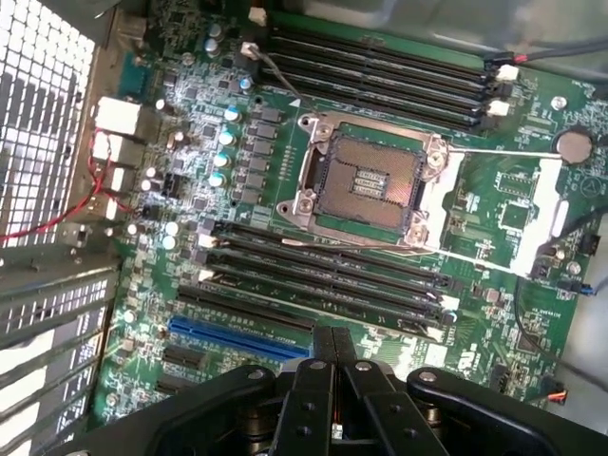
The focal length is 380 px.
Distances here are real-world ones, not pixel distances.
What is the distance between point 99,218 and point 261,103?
125mm

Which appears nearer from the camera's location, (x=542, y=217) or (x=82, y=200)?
(x=542, y=217)

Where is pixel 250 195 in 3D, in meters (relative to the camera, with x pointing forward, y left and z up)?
(0.229, 0.032, 0.023)

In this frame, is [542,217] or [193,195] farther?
[193,195]

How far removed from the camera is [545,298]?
0.23m

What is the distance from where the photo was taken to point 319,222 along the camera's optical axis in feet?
0.76

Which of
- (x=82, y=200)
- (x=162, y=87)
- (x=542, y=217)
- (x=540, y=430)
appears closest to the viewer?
(x=540, y=430)

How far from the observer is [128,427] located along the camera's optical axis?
0.251 ft

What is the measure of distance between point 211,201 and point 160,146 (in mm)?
48

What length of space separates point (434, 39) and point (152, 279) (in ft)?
0.75

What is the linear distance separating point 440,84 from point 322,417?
0.21 meters

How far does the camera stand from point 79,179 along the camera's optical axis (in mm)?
209

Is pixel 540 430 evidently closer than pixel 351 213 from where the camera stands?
Yes

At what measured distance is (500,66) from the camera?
0.21 meters

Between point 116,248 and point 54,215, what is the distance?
4.9cm

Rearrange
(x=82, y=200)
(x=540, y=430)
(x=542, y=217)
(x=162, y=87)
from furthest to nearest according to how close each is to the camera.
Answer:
(x=162, y=87), (x=82, y=200), (x=542, y=217), (x=540, y=430)

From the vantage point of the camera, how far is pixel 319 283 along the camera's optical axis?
0.23 m

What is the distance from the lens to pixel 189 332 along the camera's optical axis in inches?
9.10

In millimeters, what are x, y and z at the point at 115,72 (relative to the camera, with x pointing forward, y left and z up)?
(218, 110, 94)

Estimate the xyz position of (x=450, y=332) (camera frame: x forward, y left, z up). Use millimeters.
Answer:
(232, -92, -63)

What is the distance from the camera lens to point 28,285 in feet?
0.56

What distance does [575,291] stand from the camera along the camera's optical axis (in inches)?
8.34

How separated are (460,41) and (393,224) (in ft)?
0.38
